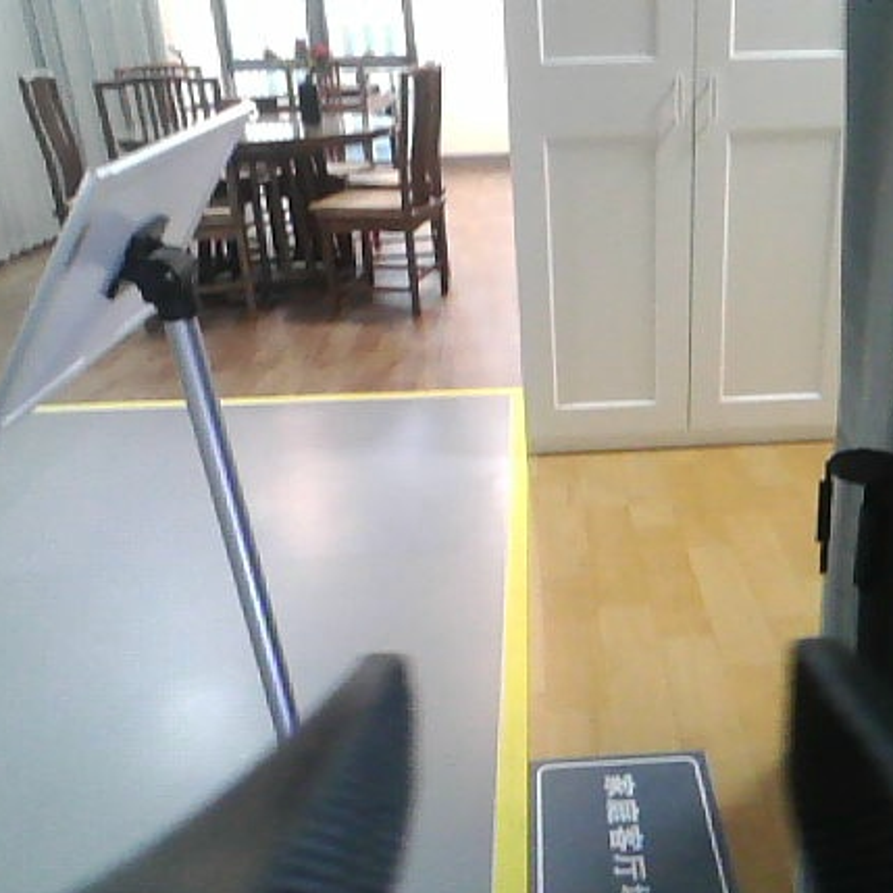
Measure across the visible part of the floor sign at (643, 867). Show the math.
Actual size ≈ 29.5 cm
Opposite edges: (530, 873), (728, 863)
Size in the image = √((728 - 530)² + (873 - 863)²) = 198 px
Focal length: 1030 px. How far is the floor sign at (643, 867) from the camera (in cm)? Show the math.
Depth = focal length · actual size / size in the image = 1030 · 29.5 / 198 = 153.5 cm
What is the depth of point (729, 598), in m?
2.25
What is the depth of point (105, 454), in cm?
307.1
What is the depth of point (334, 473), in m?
2.92
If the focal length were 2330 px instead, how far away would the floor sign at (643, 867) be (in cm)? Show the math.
Depth = focal length · actual size / size in the image = 2330 · 29.5 / 198 = 347.1 cm
